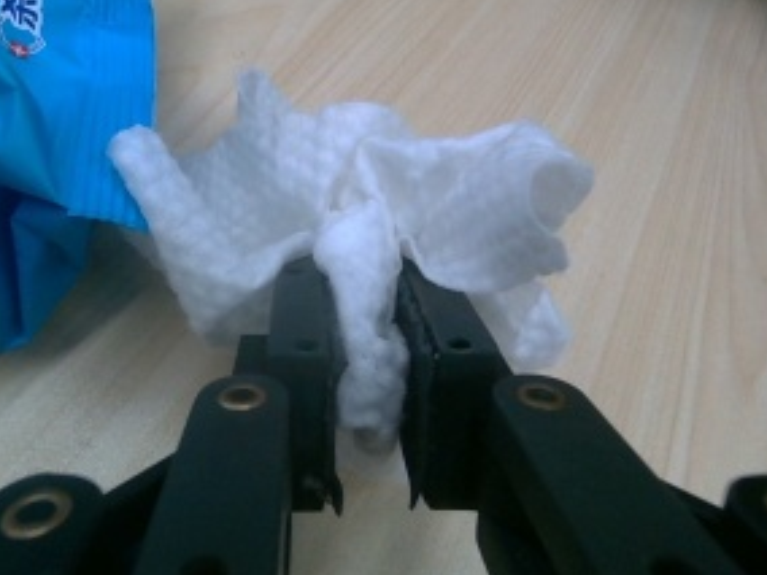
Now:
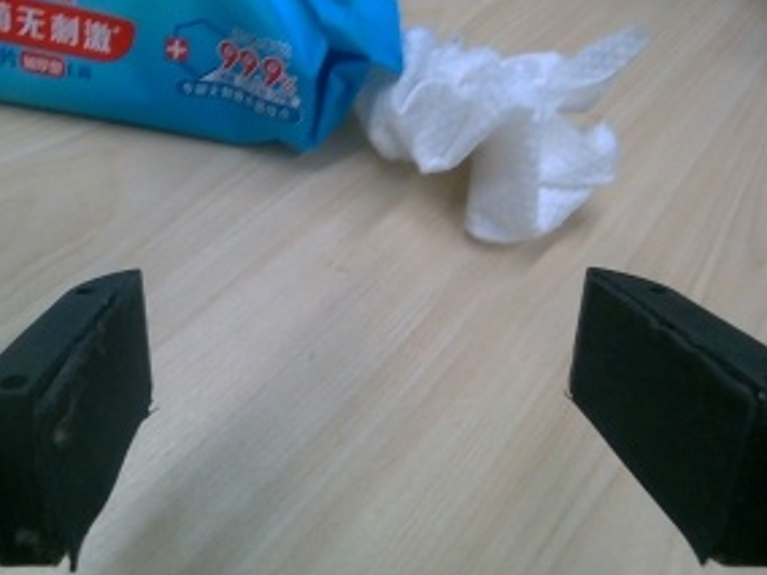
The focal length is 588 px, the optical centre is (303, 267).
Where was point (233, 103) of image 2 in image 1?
out of view
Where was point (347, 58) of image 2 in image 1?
[27, 199]
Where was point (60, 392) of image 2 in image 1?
on the gripper
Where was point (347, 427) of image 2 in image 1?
out of view
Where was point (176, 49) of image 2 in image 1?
out of view
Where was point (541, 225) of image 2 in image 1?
hidden
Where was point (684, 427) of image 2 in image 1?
on the gripper
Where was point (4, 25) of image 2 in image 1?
out of view
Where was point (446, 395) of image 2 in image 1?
out of view
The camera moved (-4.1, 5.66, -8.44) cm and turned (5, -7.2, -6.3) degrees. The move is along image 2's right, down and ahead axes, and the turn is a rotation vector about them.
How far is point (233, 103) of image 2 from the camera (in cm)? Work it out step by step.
Match in image 1: out of view, so can't triangulate
Depth by eye ≈ 18.5 cm
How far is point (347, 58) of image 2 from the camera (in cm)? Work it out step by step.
Match in image 1: (27, 199)
Lens distortion: small
Without the rotation = (27, 199) rotated by (-5, 7.2, 6.3) degrees = (120, 228)
Parallax in x = 120 − 347 = -227 px
Pixels from centre = 120 − 303 = -183 px
Depth = (focal length × move right − pixels from centre × move ahead) / parallax = (588 × (-4.1) − (-183) × (-8.44)) / (-227) = (-2410.8 − 1544.52) / (-227) = -3955.32 / (-227) = 17.4 cm
